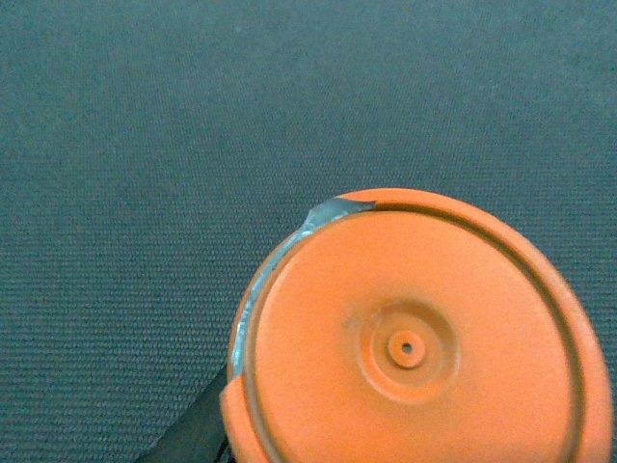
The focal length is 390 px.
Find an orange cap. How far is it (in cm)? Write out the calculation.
Position in the image: (415, 339)
Endpoints: (234, 326), (590, 326)
Size in the image = 590 − 234 = 356 px
Actual size ≈ 5.7 cm
Depth = focal length × actual size / size in the image = 390 × 5.7 / 356 = 6.2 cm
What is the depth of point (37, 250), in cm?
15.6
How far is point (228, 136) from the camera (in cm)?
18.6
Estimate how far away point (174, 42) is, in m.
0.230
